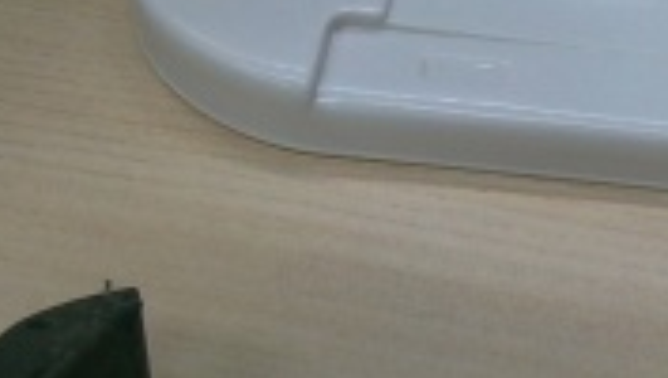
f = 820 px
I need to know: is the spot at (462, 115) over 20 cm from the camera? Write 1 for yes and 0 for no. 0
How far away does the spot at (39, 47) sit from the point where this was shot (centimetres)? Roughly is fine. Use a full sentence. The spot at (39, 47) appears at a camera distance of 14 cm.
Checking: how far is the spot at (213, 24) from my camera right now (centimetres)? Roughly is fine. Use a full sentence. In this image, the depth of the spot at (213, 24) is roughly 12 cm.
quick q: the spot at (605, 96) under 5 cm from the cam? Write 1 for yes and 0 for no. 0
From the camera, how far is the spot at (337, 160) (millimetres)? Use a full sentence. The camera sees the spot at (337, 160) at a depth of 118 mm.
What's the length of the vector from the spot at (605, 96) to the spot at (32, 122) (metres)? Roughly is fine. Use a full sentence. Measured in 3D, the distance from the spot at (605, 96) to the spot at (32, 122) is 0.08 m.
